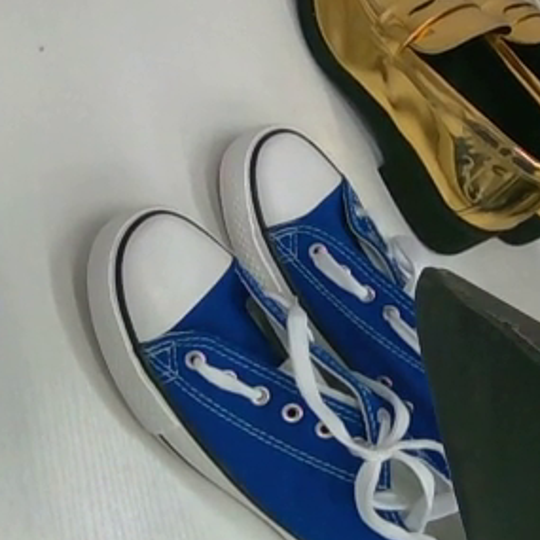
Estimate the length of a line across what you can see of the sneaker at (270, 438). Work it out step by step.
Real size ≈ 8.0 cm
Edges: (226, 491), (338, 360)
Size in pixels = √((338 - 226)² + (491 - 360)²) = 172 px
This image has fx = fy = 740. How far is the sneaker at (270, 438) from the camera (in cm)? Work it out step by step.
Depth = focal length · real size / size in pixels = 740 · 8.0 / 172 = 34.4 cm
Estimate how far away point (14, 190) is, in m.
0.368
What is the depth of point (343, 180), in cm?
43.1
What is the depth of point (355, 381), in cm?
34.0
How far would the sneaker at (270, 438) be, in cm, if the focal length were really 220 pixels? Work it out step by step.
Depth = focal length · real size / size in pixels = 220 · 8.0 / 172 = 10.2 cm
